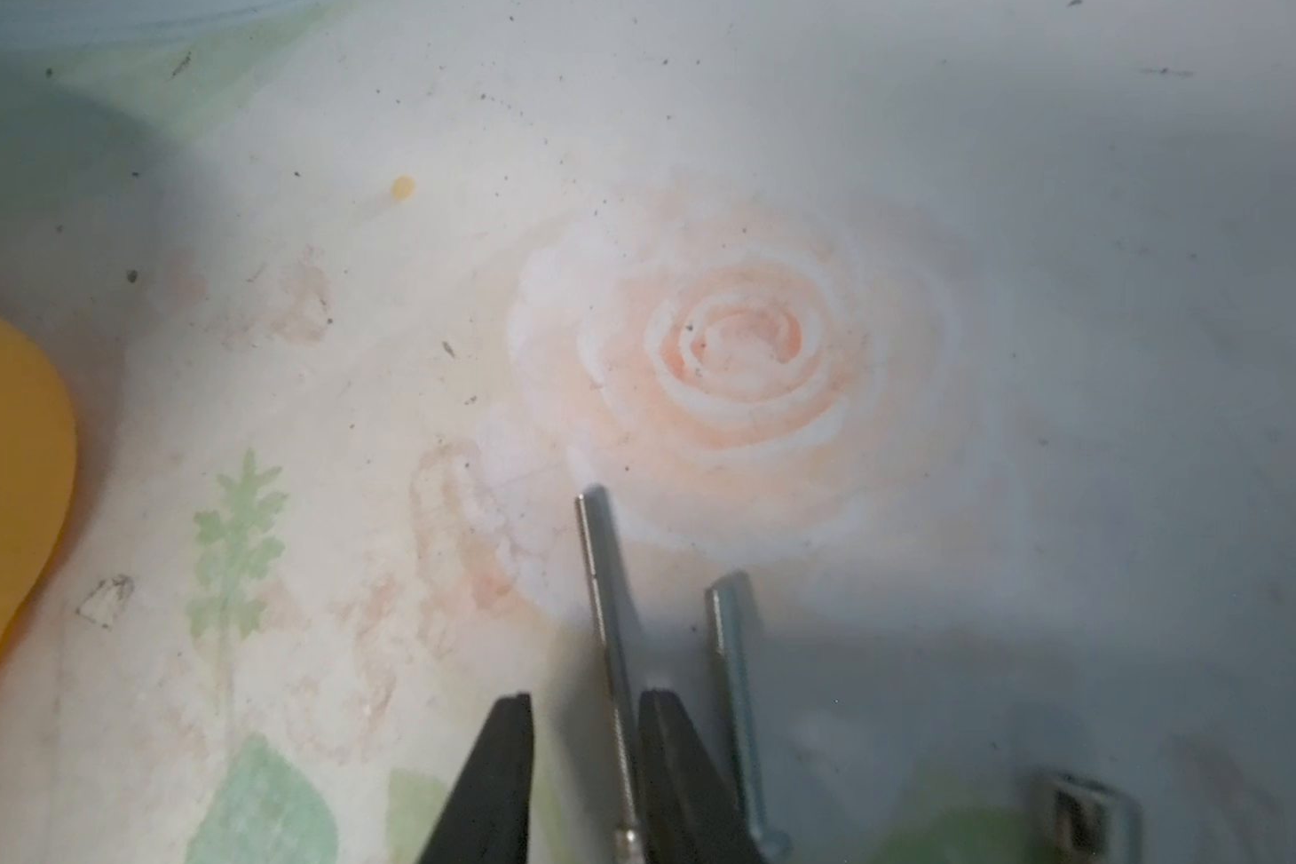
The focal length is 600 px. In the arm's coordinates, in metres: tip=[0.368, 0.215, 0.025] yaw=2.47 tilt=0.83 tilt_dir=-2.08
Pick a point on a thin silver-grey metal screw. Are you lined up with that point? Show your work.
Thin silver-grey metal screw: at (741, 721)
Spot straight below the gripper: (583, 704)
Error right in the picture ≈ 0.027 m
Error up in the picture ≈ -0.002 m
Picture right, in the arm's axes = (cos(yaw), sin(yaw)) = (cos(2.47), sin(2.47)) = (-0.783, 0.622)
Picture up, in the arm's axes = (-sin(yaw), cos(yaw)) = (-0.622, -0.783)
Move = error right * picture right + error up * picture up = 0.027 * (-0.783, 0.622) + (-0.002) * (-0.622, -0.783) = (-0.020, 0.018) m
Goal = tip + move = (0.368, 0.215) + (-0.020, 0.018) = (0.348, 0.233) m
Length of the move = sqrt((-0.020)^2 + 0.018^2) = 0.027 m
Lined up (within 0.02 m)? 0.027 >= 0.02, so no
